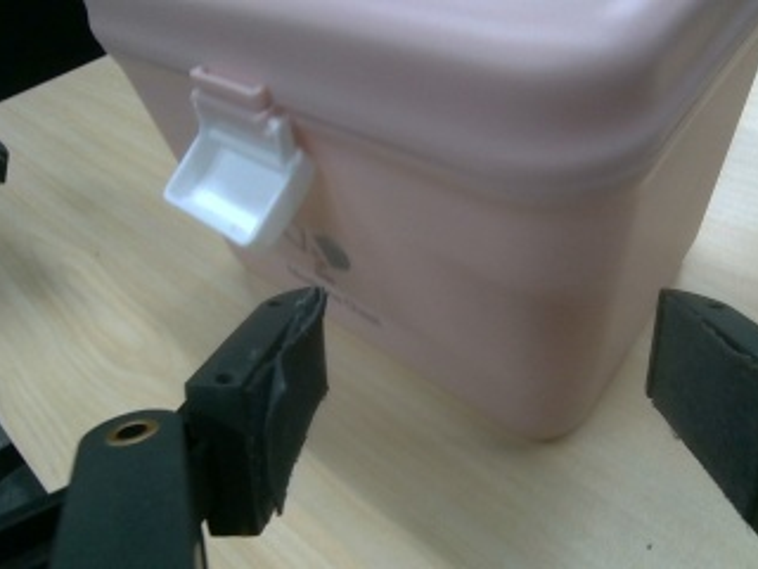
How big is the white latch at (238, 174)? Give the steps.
Physical size ~ 4.3 cm
Edges: (223, 234), (260, 87)
Size in pixels = sqrt((260 - 223)**2 + (234 - 87)**2) = 152 px
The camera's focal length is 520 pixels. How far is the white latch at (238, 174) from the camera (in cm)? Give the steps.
Depth = focal length * physical size / size in pixels = 520 * 4.3 / 152 = 14.7 cm
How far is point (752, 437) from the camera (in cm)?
7.3
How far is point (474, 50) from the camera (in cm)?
9.8
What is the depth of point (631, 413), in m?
0.204
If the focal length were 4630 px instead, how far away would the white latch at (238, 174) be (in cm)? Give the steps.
Depth = focal length * physical size / size in pixels = 4630 * 4.3 / 152 = 131.0 cm
